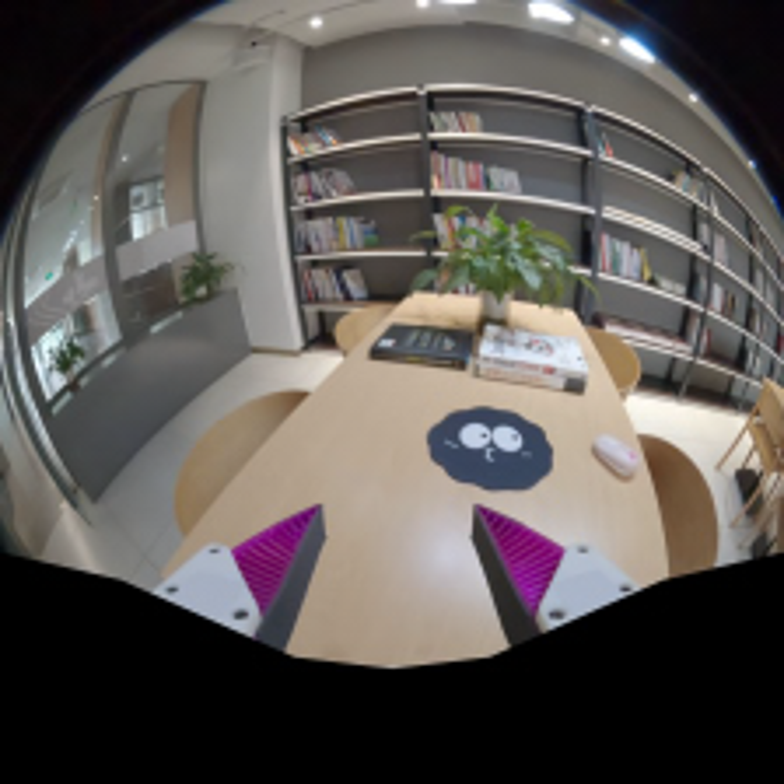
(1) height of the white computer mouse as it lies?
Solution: about 1.5 in
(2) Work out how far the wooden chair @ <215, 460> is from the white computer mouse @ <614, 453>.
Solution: about 31.0 in
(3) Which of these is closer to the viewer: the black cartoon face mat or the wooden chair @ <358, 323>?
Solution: the black cartoon face mat
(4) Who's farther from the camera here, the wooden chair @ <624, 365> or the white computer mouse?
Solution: the wooden chair
